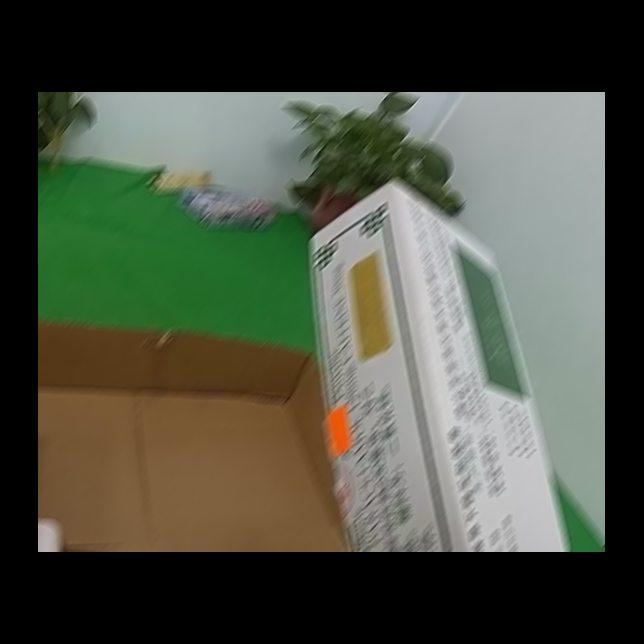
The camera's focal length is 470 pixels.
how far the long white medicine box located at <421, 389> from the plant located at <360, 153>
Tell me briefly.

About 99.6 cm apart.

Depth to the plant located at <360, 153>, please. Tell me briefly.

Looks like 101.3 cm.

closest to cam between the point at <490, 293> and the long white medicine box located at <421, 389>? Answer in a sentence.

Pretty sure it's the long white medicine box located at <421, 389>.

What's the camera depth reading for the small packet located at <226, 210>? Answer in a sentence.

Its depth is about 94.4 cm.

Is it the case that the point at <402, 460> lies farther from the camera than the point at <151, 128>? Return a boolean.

false

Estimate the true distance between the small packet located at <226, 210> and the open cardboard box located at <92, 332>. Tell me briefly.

Just about 59.3 cm.

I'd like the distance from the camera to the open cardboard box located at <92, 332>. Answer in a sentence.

The camera is 39.8 cm from the open cardboard box located at <92, 332>.

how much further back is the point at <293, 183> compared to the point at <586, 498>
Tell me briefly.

by 61.6 cm

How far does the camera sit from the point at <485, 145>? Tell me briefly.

102.1 cm or so.

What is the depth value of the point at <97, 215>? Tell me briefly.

Close to 77.3 cm.

